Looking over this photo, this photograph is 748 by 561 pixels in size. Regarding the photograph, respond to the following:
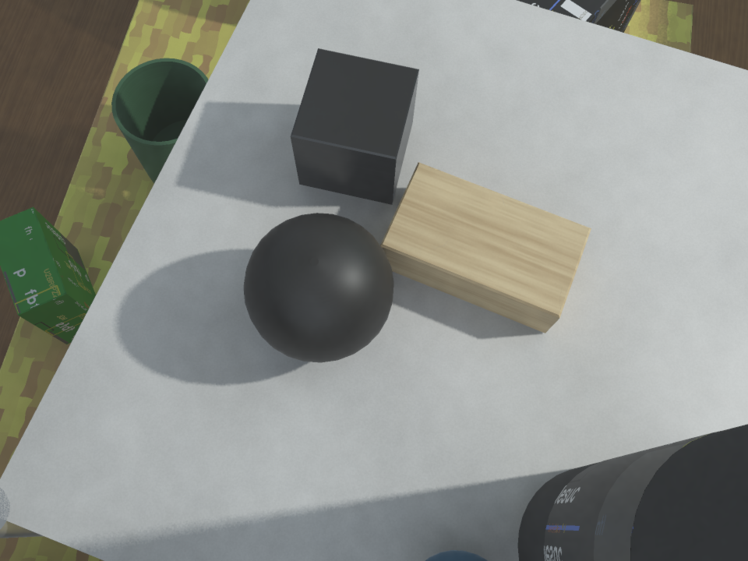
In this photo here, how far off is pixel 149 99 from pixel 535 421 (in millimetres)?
438

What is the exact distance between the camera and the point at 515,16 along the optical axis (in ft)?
1.096

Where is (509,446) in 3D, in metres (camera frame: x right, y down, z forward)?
(0.052, 0.063, 0.269)

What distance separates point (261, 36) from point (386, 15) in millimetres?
60

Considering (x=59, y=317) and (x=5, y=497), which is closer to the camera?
(x=5, y=497)

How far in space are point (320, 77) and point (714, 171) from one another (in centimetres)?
17.6

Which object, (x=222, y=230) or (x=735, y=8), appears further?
(x=735, y=8)

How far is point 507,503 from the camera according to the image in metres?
0.262

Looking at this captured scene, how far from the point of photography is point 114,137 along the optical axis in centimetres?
61.7

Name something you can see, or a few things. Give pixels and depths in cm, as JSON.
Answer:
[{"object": "cube", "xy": [354, 125], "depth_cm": 26.7}, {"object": "block", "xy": [485, 248], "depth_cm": 27.0}]

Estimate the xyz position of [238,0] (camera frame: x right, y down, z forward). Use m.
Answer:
(-0.128, -0.265, 0.666)

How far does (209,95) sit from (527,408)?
19.4cm

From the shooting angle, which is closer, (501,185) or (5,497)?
(5,497)

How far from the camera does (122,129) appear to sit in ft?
1.710

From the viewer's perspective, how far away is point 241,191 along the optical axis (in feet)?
0.992

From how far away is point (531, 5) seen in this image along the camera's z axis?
33.6 centimetres

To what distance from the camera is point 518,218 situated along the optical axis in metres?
0.274

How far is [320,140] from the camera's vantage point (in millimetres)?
264
